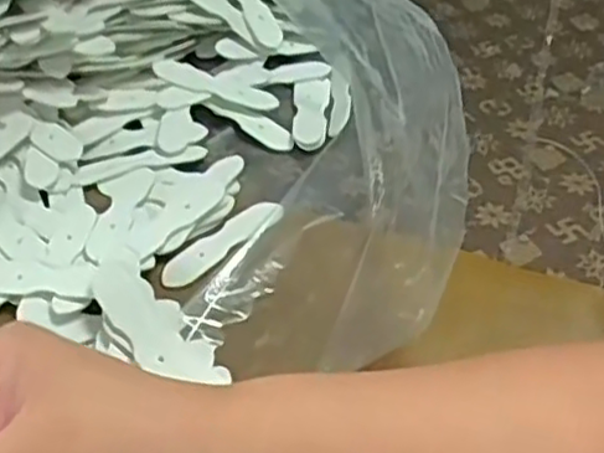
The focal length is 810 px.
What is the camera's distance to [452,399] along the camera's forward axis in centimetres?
31.3

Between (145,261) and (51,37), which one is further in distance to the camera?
(51,37)

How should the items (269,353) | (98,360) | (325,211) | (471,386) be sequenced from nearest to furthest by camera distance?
(98,360) < (471,386) < (269,353) < (325,211)

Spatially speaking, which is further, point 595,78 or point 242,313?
point 595,78

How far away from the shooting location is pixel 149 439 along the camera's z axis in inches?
10.29

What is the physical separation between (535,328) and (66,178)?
30.0 centimetres

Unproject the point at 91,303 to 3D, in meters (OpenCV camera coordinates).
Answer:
(-0.109, 0.040, 0.427)

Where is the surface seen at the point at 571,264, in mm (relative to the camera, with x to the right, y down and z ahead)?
(160, 23, 470)

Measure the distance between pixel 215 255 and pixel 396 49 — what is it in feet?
0.527

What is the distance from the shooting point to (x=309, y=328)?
43.9 cm

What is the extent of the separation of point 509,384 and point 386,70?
0.174 m

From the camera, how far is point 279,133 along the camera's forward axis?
559mm

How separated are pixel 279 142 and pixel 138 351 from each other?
0.203 meters

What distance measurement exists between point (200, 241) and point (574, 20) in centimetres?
37.6

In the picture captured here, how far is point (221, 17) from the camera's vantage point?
610 mm

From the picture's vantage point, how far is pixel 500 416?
307 millimetres

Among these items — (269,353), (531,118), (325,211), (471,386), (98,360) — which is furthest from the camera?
(531,118)

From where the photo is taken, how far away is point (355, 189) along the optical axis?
0.522 metres

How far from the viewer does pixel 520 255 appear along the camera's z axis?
476 mm

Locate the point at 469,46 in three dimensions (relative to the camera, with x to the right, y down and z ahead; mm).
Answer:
(132, -141, 634)

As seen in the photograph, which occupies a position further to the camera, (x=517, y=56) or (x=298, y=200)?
(x=517, y=56)

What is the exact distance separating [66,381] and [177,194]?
0.788 ft

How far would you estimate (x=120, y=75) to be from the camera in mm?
579
